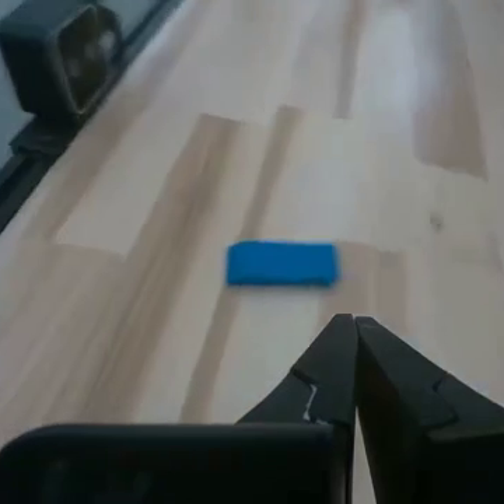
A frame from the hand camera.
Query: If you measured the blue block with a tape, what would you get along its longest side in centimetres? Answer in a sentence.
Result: It's about 5.0 cm long.
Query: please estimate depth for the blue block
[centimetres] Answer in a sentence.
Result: Its depth is about 20.3 cm.
